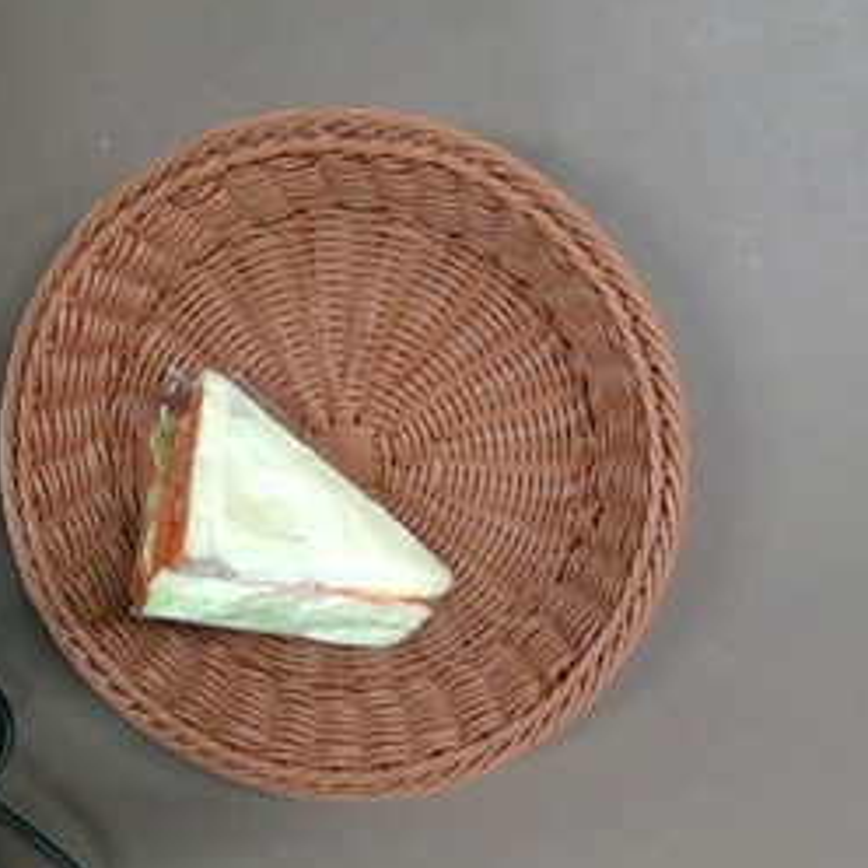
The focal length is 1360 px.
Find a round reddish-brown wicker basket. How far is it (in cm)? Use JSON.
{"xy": [516, 334], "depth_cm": 59.5}
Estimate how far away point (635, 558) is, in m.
0.581
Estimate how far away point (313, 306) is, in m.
0.594
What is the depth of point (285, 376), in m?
0.601
